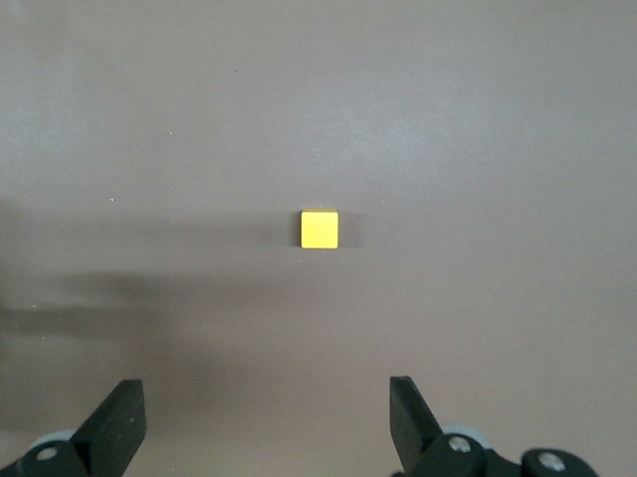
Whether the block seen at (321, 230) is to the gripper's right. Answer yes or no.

Yes.

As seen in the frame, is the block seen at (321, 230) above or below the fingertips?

Above.

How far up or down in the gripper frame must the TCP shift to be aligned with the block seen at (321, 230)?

Up by 1.5 centimetres.

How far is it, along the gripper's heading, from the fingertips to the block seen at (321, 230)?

Approx. 41.7 centimetres.

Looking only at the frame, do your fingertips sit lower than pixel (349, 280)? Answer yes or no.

Yes.

